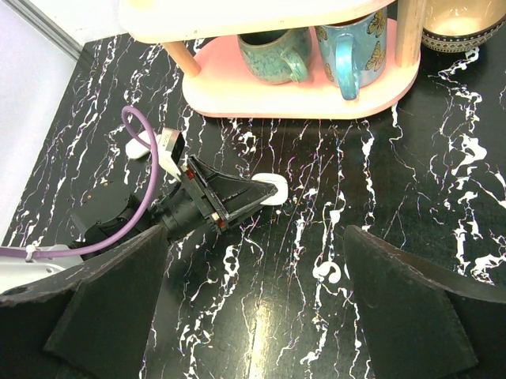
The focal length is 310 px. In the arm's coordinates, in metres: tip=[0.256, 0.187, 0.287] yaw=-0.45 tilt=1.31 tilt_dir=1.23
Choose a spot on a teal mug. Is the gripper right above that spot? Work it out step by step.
Teal mug: at (277, 55)
Spot straight below the gripper: (340, 292)
Error right in the picture ≈ -0.033 m
Error up in the picture ≈ 0.303 m
Picture right, in the arm's axes = (cos(yaw), sin(yaw)) = (cos(-0.45), sin(-0.45)) = (0.900, -0.435)
Picture up, in the arm's axes = (-sin(yaw), cos(yaw)) = (0.435, 0.900)
Move = error right × picture right + error up × picture up = -0.033 × (0.900, -0.435) + 0.303 × (0.435, 0.900) = (0.102, 0.287) m
Goal = tip + move = (0.256, 0.187) + (0.102, 0.287) = (0.358, 0.474) m
Distance to move = √(0.102² + 0.287²) = 0.305 m
Lined up (within 0.02 m)? 0.305 ≥ 0.02, so no
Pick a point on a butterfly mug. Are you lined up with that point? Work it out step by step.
Butterfly mug: at (352, 45)
Spot straight below the gripper: (340, 292)
Error right in the picture ≈ 0.064 m
Error up in the picture ≈ 0.249 m
Picture right, in the arm's axes = (cos(yaw), sin(yaw)) = (cos(-0.45), sin(-0.45)) = (0.900, -0.435)
Picture up, in the arm's axes = (-sin(yaw), cos(yaw)) = (0.435, 0.900)
Move = error right × picture right + error up × picture up = 0.064 × (0.900, -0.435) + 0.249 × (0.435, 0.900) = (0.166, 0.196) m
Goal = tip + move = (0.256, 0.187) + (0.166, 0.196) = (0.422, 0.383) m
Distance to move = √(0.166² + 0.196²) = 0.257 m
Lined up (within 0.02 m)? 0.257 ≥ 0.02, so no
